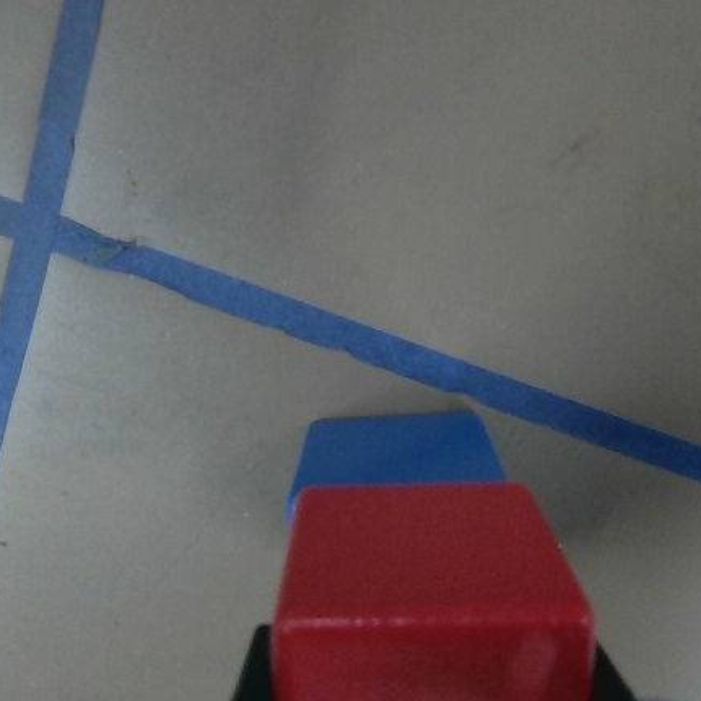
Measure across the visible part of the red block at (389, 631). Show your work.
Physical size ≈ 4.9 cm
Edge pixels: (274, 631), (592, 631)
Size in pixels = 592 - 274 = 318 px
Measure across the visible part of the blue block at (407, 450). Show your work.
Physical size ≈ 4.9 cm
Edge pixels: (298, 470), (487, 437)
Size in pixels = sqrt((487 - 298)^2 + (470 - 437)^2) = 192 px
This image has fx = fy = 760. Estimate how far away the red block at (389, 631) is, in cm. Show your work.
Depth = focal length * physical size / size in pixels = 760 * 4.9 / 318 = 11.7 cm
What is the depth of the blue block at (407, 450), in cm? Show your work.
Depth = focal length * physical size / size in pixels = 760 * 4.9 / 192 = 19.4 cm
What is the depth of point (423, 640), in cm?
11.5
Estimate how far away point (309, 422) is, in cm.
21.2
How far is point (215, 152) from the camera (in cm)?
19.1
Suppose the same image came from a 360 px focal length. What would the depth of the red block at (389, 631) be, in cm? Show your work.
Depth = focal length * physical size / size in pixels = 360 * 4.9 / 318 = 5.5 cm
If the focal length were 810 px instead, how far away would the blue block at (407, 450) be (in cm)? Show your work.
Depth = focal length * physical size / size in pixels = 810 * 4.9 / 192 = 20.7 cm
